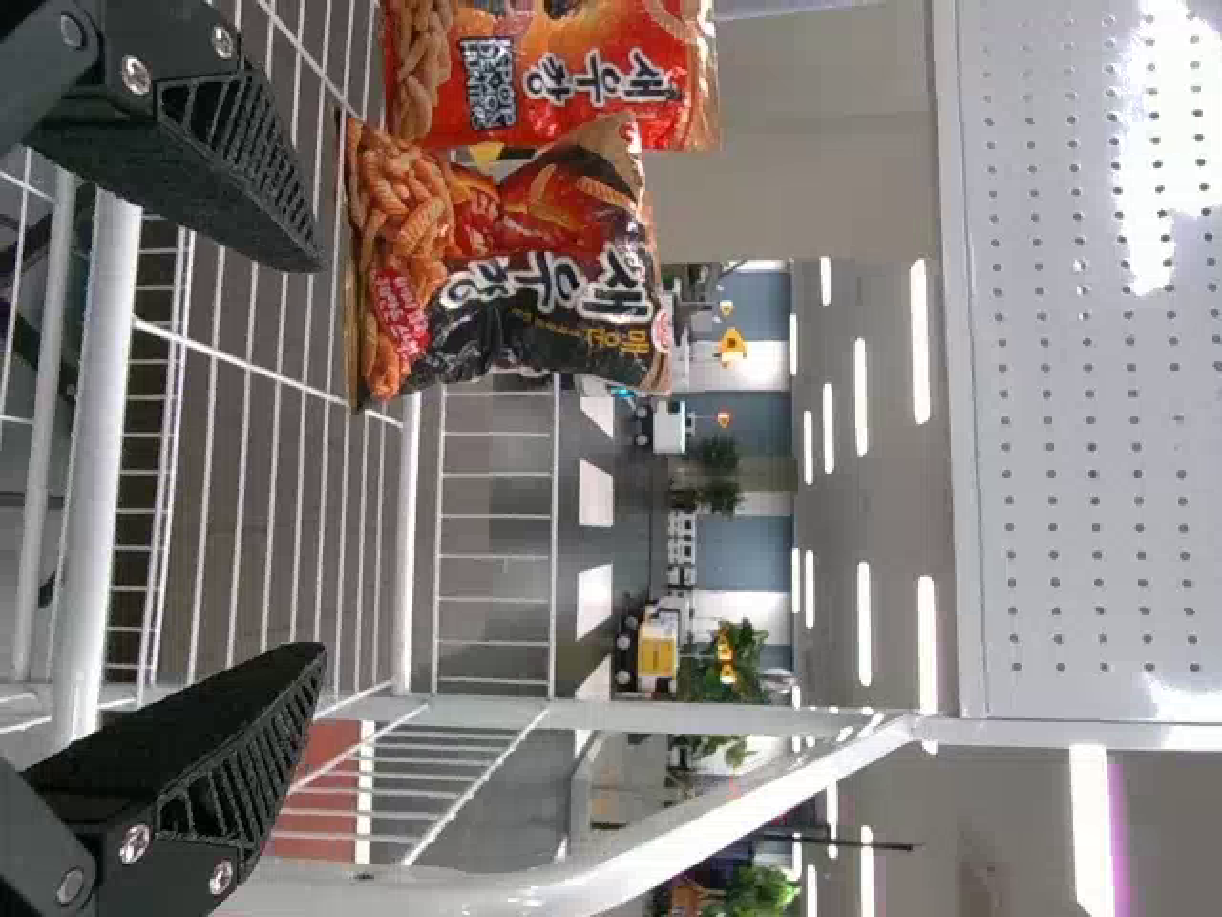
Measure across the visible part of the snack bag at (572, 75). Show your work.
Actual size ≈ 20.2 cm
Edge pixels: (386, 75), (715, 75)
Size in the image = 715 - 386 = 329 px
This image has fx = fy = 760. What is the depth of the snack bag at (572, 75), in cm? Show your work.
Distance = focal length * actual size / size in the image = 760 * 20.2 / 329 = 46.7 cm
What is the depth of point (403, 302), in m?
0.388
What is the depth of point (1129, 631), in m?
0.432
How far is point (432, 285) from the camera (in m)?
0.388
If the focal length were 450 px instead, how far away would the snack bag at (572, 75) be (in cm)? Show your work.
Distance = focal length * actual size / size in the image = 450 * 20.2 / 329 = 27.6 cm
